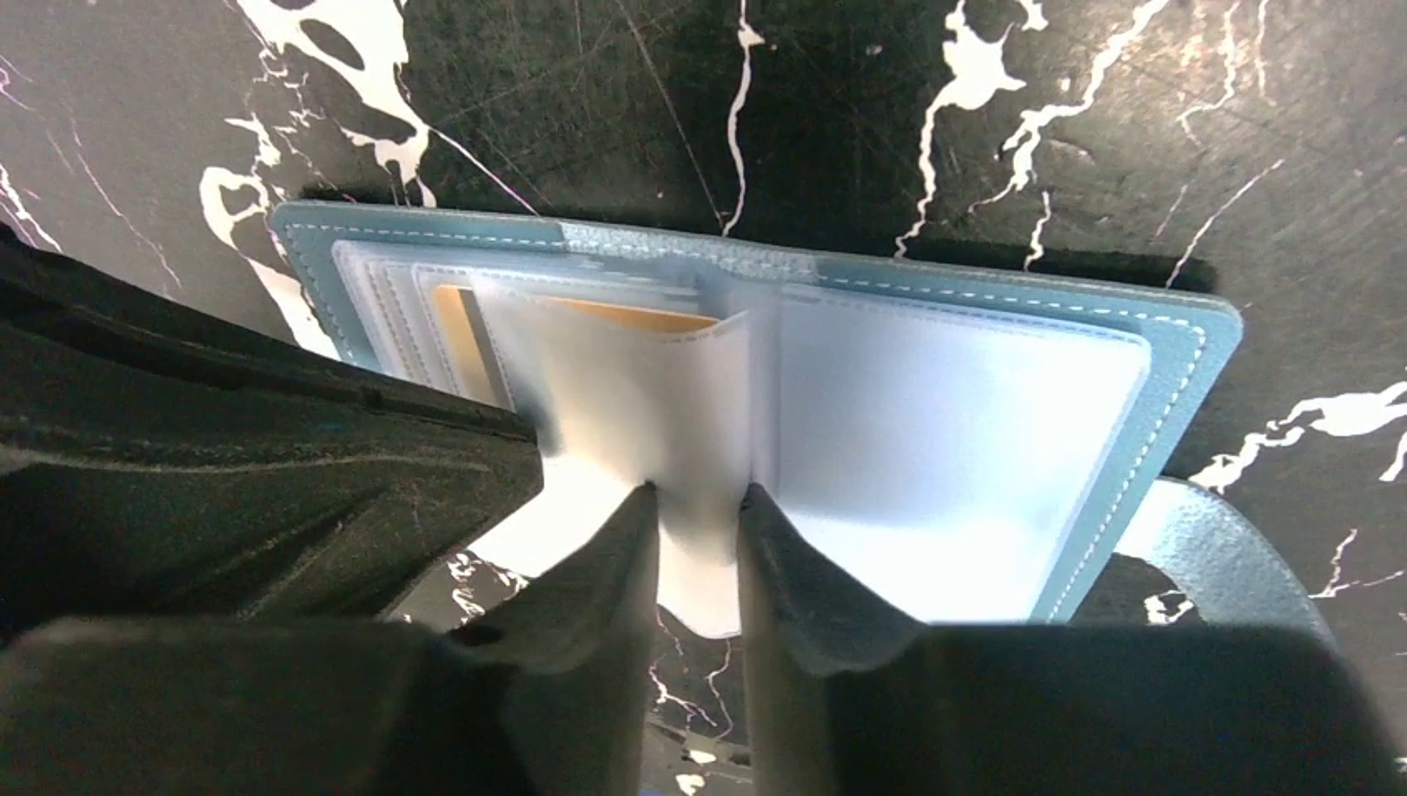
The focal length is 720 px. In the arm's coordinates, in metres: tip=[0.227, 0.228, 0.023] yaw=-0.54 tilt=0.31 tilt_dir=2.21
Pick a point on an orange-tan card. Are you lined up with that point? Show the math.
Orange-tan card: pixel (452, 324)
Going straight down, the gripper lands at: (695, 497)
Offset right in the image ≈ -0.046 m
Offset up in the image ≈ 0.036 m
Image right, in the arm's axes = (cos(yaw), sin(yaw)) = (cos(-0.54), sin(-0.54)) = (0.858, -0.514)
Image up, in the arm's axes = (-sin(yaw), cos(yaw)) = (0.514, 0.858)
Move = offset right × image right + offset up × image up = -0.046 × (0.858, -0.514) + 0.036 × (0.514, 0.858) = (-0.021, 0.055) m
Target = tip + move = (0.227, 0.228) + (-0.021, 0.055) = (0.206, 0.283) m
Length of the move = √((-0.021)² + 0.055²) = 0.059 m
Lined up (within 0.02 m)? 0.059 ≥ 0.02, so no
